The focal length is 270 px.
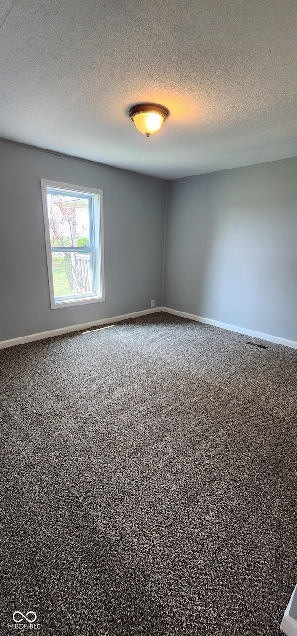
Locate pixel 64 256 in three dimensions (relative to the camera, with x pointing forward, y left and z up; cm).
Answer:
(379, 119, 87)

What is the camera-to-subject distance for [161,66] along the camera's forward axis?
1.55 meters

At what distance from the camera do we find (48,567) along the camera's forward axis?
116cm

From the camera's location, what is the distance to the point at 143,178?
170 inches

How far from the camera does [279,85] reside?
171 centimetres

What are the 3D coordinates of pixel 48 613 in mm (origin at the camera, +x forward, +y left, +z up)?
(1021, 385, -1131)

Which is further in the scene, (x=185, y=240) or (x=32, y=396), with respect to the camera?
(x=185, y=240)

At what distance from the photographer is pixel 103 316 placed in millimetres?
4371

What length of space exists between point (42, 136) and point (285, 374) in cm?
360

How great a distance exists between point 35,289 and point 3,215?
37.0 inches

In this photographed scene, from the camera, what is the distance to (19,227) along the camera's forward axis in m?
3.20

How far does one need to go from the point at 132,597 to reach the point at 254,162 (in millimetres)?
4240

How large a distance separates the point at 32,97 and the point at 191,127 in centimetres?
130

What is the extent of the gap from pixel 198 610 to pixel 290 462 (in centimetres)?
106

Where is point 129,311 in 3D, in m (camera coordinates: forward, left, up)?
(4.73, 0.34, 0.11)

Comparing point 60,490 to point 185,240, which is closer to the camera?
point 60,490

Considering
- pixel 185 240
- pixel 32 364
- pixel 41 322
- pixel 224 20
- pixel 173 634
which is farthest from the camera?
pixel 185 240

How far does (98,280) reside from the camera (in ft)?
13.7

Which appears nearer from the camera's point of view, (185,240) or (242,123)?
(242,123)

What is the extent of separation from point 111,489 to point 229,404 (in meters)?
1.26

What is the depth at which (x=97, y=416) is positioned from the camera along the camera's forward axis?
2.15m

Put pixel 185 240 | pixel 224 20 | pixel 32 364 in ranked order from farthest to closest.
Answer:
pixel 185 240 > pixel 32 364 > pixel 224 20

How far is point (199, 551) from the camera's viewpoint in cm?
125
